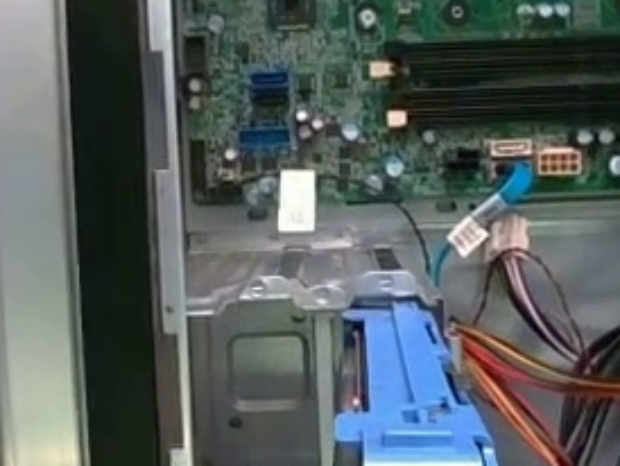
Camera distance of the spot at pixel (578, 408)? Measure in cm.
35.4 cm.
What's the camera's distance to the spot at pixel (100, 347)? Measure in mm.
240 mm.
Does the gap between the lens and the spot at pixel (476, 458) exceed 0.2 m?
No.
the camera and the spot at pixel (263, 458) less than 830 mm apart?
Yes.
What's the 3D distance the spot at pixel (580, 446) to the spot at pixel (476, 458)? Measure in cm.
23.9 cm.
